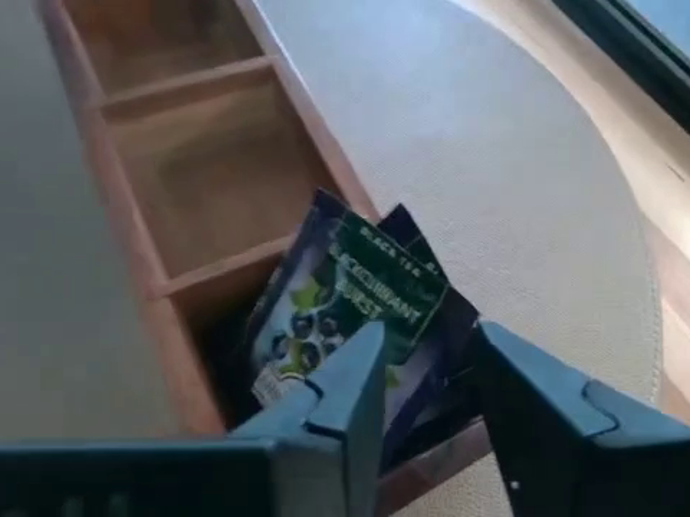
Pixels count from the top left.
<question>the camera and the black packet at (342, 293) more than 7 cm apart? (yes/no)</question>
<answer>Yes.</answer>
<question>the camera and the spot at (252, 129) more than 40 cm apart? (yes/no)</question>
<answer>No.</answer>
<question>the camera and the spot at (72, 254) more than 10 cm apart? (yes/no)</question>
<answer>Yes.</answer>
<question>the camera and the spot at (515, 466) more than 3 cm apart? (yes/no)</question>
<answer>Yes.</answer>
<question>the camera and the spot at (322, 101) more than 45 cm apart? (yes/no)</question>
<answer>No.</answer>
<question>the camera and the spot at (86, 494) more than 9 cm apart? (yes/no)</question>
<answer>No.</answer>
